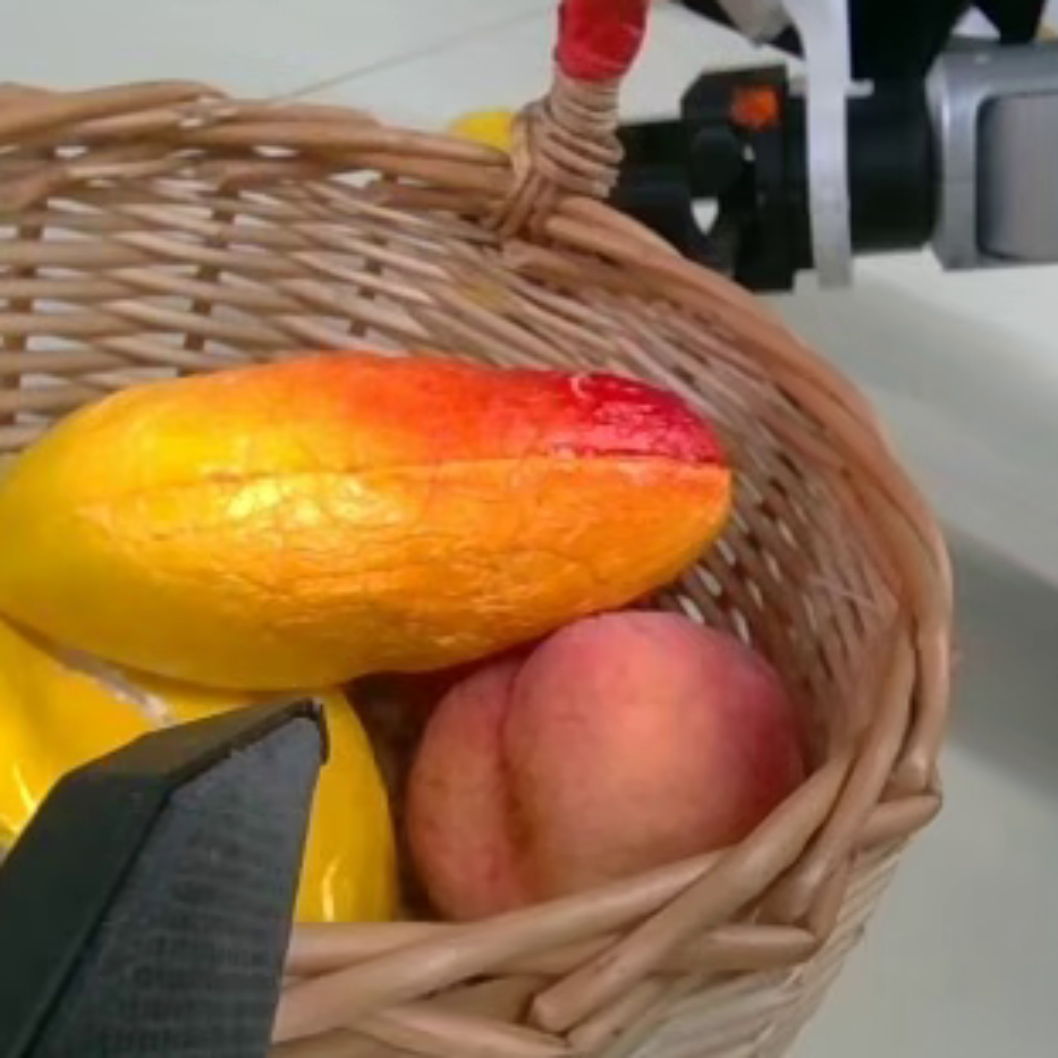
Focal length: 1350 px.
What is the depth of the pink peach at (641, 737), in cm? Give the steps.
True size: about 6.6 cm
Endpoints: (407, 816), (785, 690)
Size in the image = sqrt((785 - 407)^2 + (816 - 690)^2) = 398 px
Depth = focal length * true size / size in the image = 1350 * 6.6 / 398 = 22.4 cm
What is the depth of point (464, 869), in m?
0.217
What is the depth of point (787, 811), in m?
0.151
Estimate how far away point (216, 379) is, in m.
0.199
